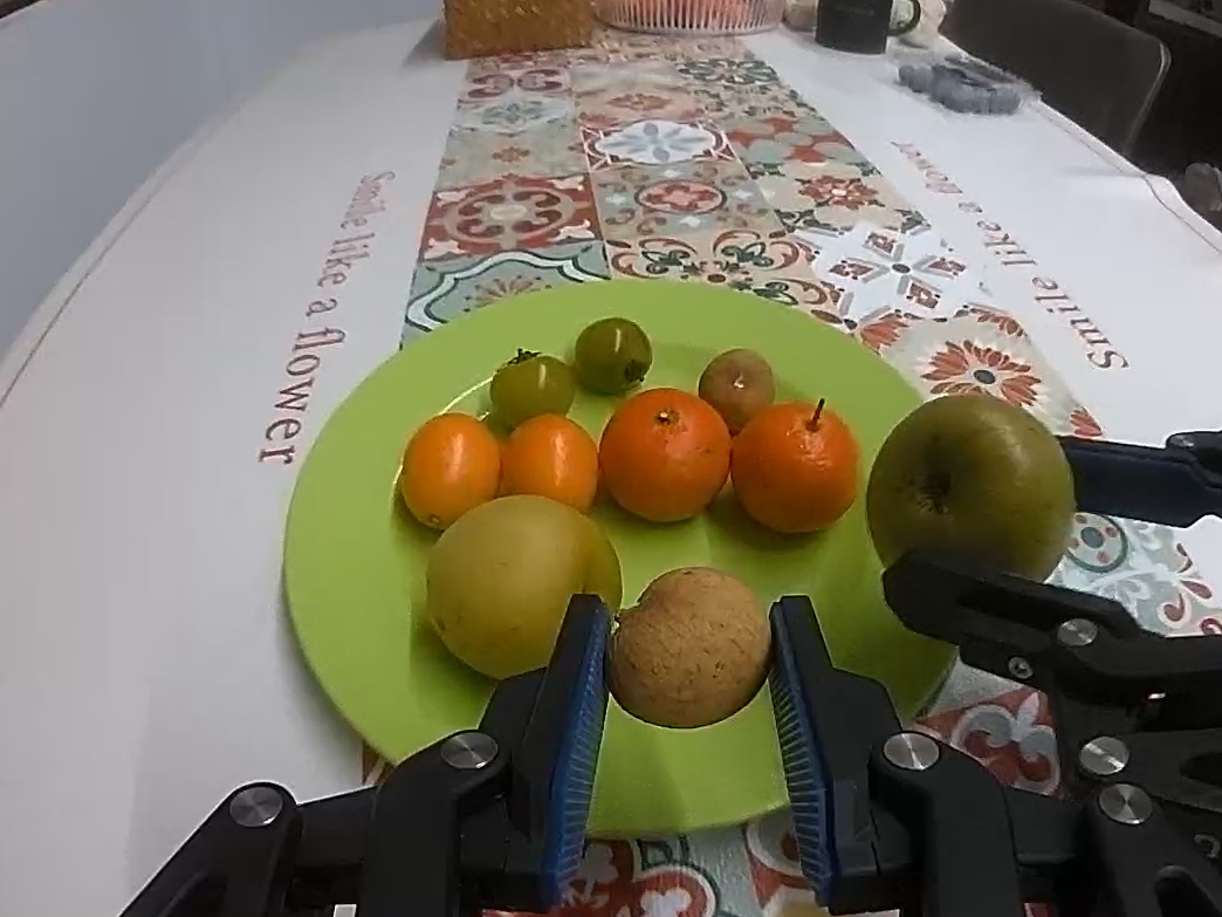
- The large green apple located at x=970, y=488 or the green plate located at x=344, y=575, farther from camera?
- I'd go with the green plate.
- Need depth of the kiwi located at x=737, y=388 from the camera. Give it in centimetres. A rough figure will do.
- Around 24 centimetres.
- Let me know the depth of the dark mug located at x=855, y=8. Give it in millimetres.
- About 673 millimetres from the camera.
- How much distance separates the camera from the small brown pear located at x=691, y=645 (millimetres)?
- Estimated at 104 millimetres.
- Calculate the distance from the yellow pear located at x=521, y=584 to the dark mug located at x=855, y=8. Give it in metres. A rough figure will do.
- That's roughly 0.75 metres.
